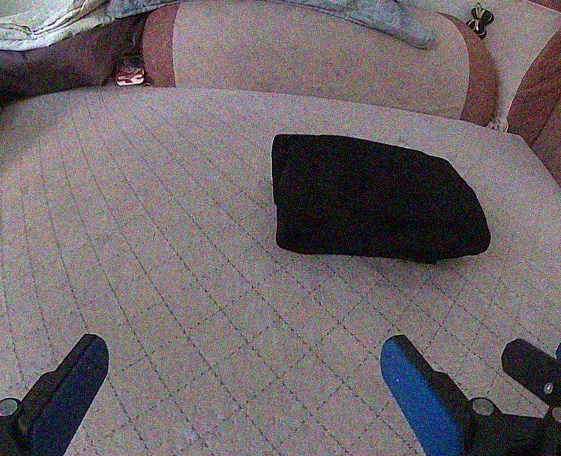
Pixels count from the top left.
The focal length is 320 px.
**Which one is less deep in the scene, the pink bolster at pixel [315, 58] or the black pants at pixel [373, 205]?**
The black pants.

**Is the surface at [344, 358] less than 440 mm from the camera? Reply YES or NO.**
YES.

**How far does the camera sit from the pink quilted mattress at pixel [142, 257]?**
Roughly 271 mm.

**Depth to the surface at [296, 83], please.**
Roughly 608 mm.

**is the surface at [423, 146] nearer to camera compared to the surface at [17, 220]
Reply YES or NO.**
NO.

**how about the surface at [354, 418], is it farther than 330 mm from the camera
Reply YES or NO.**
NO.

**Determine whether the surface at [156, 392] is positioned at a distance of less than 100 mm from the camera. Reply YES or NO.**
NO.

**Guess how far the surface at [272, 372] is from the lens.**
Roughly 208 mm.

